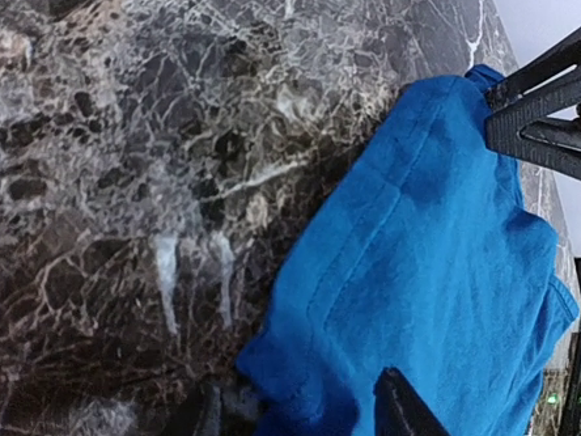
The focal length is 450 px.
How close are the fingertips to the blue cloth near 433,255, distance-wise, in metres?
0.066 metres

